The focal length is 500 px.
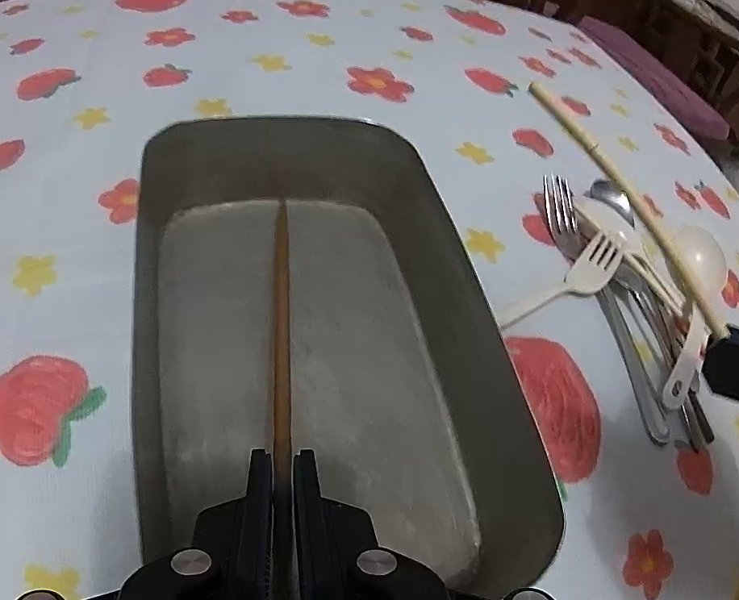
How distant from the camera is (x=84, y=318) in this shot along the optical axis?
19.2 cm

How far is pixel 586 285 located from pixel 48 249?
0.295m

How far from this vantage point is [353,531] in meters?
0.089

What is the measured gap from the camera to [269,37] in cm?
39.0

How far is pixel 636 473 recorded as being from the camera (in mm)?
213

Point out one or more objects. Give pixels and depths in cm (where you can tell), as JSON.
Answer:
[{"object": "metal tray", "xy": [454, 310], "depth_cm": 20.0}, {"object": "dark brown chopstick", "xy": [281, 318]}]

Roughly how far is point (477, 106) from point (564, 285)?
18.9 cm

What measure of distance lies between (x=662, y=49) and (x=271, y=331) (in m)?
1.594

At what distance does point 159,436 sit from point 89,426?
3.3 cm

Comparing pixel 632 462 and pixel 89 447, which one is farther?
pixel 632 462

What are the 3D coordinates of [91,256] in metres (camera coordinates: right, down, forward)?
(-0.133, -0.024, 0.212)

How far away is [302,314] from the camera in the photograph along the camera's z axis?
0.217 m

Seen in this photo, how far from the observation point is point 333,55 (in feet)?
1.270

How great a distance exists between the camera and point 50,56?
1.062 feet

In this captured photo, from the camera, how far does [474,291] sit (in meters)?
0.182

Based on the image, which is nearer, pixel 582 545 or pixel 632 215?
pixel 582 545

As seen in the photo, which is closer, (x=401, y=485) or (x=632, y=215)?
(x=401, y=485)

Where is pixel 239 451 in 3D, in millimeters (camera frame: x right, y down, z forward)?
(-47, 56, 173)
